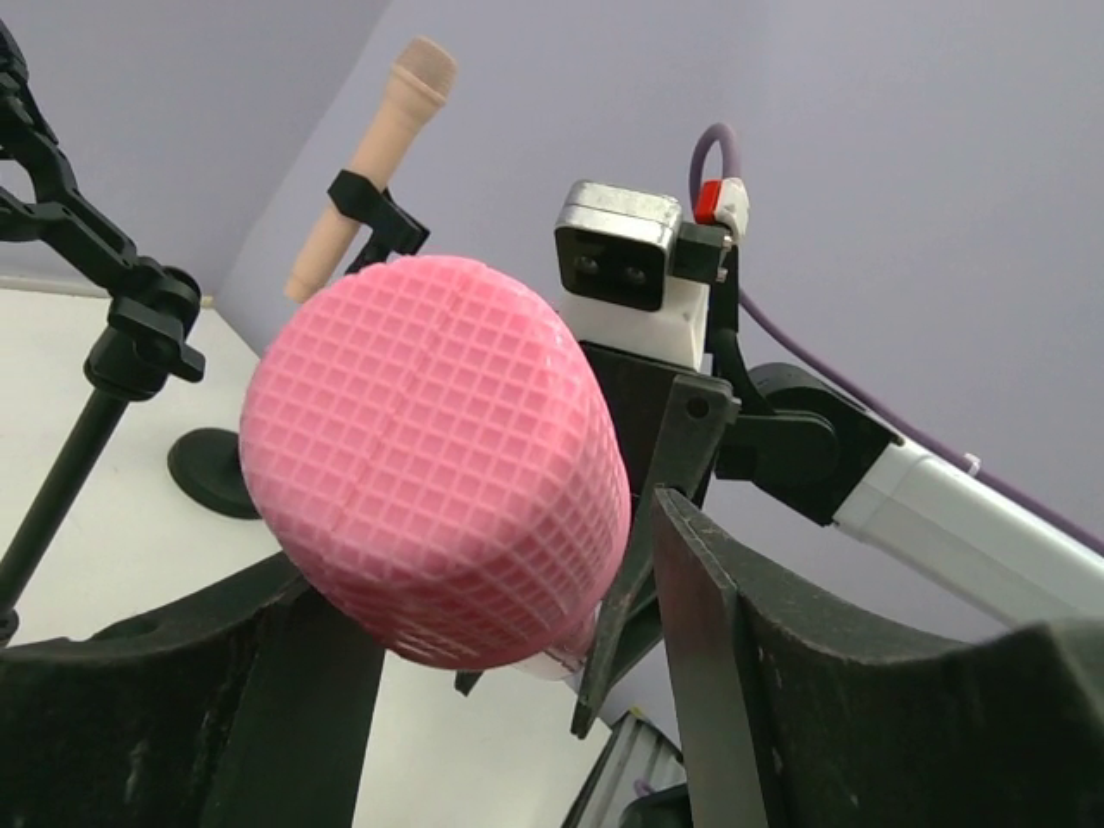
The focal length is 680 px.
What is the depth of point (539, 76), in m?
0.73
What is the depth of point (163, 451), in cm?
60.4
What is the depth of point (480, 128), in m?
0.76
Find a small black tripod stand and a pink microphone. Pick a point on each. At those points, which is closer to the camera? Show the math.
Small black tripod stand: pixel (204, 464), depth: about 60.4 cm
Pink microphone: pixel (435, 470), depth: about 7.1 cm
Depths: 7.1 < 60.4
Closer to the camera: pink microphone
